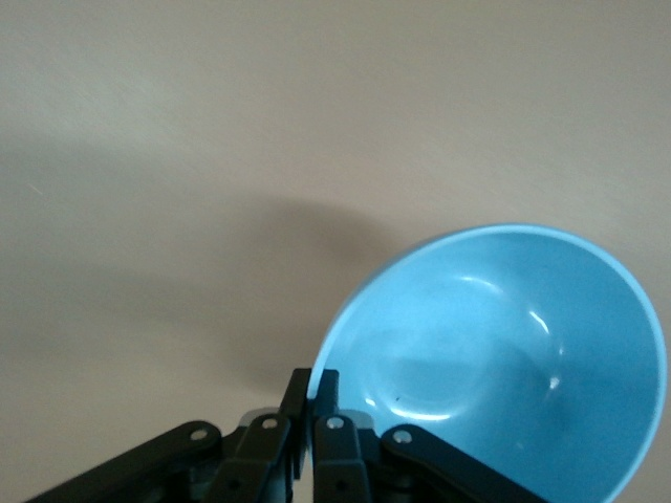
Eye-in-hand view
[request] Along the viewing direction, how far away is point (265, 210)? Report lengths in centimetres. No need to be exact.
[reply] 26
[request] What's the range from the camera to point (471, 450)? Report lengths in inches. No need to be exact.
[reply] 7
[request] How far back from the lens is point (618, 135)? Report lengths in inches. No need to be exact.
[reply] 11
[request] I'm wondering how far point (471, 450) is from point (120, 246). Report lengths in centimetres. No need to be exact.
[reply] 23
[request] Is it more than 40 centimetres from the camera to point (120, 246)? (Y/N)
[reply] N
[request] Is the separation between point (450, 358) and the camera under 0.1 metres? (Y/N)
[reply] N
